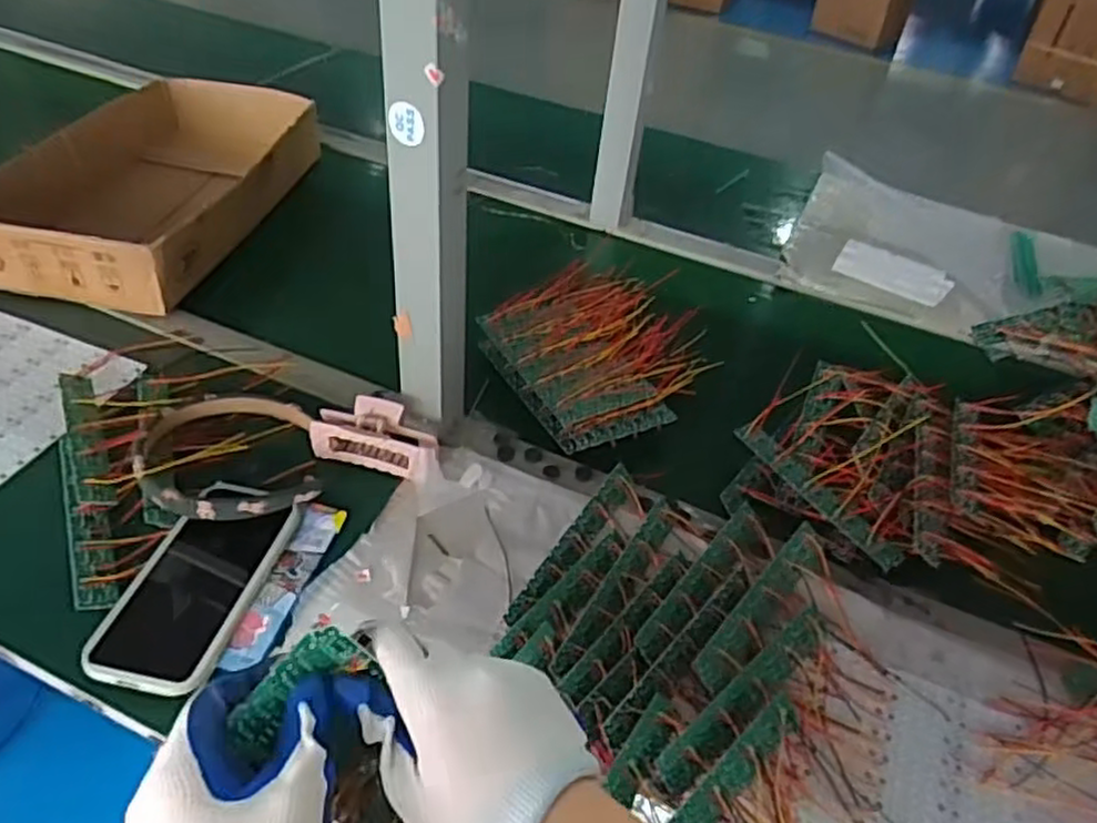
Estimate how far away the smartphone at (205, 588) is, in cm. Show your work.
Opposite edges: (298, 503), (177, 696)
Actual size across the view: about 16.2 cm
Size in pixels = sqrt((298 - 177)^2 + (696 - 503)^2) = 228 px
Focal length: about 780 px
Distance = focal length * actual size / size in pixels = 780 * 16.2 / 228 = 55.4 cm
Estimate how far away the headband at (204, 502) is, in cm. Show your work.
Opposite edges: (133, 444), (313, 422)
Actual size across the view: about 14.5 cm
Size in pixels = sqrt((313 - 133)^2 + (444 - 422)^2) = 181 px
Distance = focal length * actual size / size in pixels = 780 * 14.5 / 181 = 62.5 cm
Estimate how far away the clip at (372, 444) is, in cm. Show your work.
Opposite edges: (307, 428), (437, 460)
Actual size across the view: about 11.1 cm
Size in pixels = sqrt((437 - 307)^2 + (460 - 428)^2) = 134 px
Distance = focal length * actual size / size in pixels = 780 * 11.1 / 134 = 64.6 cm
